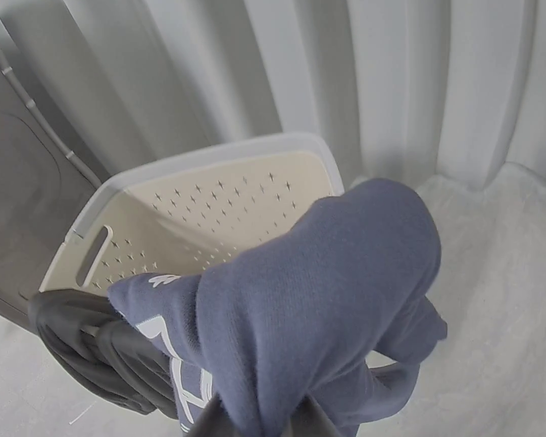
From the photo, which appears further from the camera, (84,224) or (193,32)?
(193,32)

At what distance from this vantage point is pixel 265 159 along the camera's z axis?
0.355m

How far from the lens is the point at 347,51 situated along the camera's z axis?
18.50 inches

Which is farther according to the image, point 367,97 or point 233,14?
point 367,97

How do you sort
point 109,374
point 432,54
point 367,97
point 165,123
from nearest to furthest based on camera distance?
point 109,374, point 432,54, point 367,97, point 165,123

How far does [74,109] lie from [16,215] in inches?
13.04

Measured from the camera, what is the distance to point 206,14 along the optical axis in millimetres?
400

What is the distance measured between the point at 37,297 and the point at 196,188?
0.895 feet

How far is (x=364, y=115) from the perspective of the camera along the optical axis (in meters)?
0.577

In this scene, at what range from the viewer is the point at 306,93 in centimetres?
49.2

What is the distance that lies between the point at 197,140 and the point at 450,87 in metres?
0.630

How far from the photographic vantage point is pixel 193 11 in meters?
0.386

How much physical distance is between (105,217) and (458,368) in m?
0.673

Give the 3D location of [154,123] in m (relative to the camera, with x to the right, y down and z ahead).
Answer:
(-0.288, -0.238, 0.591)

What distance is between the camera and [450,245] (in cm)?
54.3

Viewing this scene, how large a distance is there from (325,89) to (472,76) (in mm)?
320

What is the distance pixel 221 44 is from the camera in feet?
1.465

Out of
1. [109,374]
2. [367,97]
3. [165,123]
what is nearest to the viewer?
[109,374]

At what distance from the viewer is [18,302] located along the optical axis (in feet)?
1.264

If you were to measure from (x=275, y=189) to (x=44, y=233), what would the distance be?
52.2 centimetres

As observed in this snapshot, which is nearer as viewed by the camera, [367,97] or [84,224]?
[84,224]

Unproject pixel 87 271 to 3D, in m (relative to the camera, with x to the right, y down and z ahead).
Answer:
(-0.294, 0.082, 0.354)

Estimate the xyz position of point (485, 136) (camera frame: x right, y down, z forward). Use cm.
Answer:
(48.5, -18.9, 49.5)
